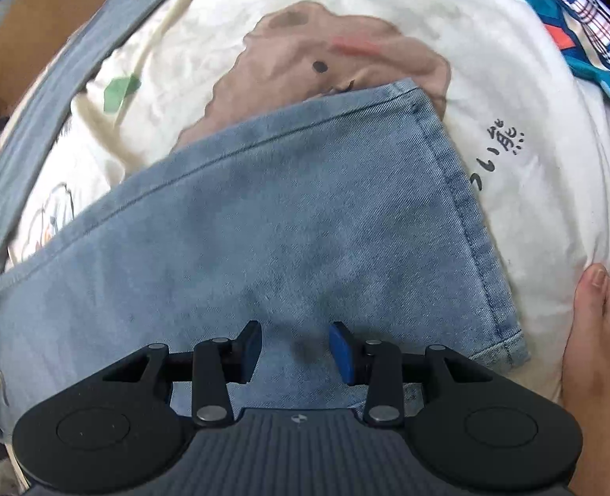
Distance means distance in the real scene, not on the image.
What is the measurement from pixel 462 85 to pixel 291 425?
0.233 metres

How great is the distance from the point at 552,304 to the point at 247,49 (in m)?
0.325

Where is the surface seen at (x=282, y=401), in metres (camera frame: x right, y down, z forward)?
(-0.015, 0.104, 0.179)

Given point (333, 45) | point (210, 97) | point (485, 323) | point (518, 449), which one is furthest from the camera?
point (210, 97)

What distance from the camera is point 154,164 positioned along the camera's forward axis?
8.24 inches

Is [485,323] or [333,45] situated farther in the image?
[333,45]

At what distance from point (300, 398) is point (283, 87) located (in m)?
0.226

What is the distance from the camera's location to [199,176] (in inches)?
7.98

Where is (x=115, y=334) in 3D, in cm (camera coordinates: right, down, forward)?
(-16.9, 7.4, 21.1)

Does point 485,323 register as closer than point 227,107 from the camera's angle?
Yes

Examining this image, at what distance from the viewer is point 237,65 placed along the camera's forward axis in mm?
216

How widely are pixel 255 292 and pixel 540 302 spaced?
0.674ft

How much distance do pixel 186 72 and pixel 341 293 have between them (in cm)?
25.2

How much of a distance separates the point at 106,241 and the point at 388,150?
243 mm

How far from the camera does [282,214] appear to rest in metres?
0.192

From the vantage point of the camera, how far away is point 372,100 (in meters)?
0.187

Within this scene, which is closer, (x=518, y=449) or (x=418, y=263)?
(x=518, y=449)

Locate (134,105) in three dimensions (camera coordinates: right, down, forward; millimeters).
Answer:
(-181, -155, 247)

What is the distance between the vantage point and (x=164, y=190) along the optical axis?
0.207 metres

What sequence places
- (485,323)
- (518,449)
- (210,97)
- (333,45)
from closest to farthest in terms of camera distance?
(518,449)
(485,323)
(333,45)
(210,97)

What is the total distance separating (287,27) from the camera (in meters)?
0.209

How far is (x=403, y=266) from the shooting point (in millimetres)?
177

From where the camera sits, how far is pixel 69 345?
231mm
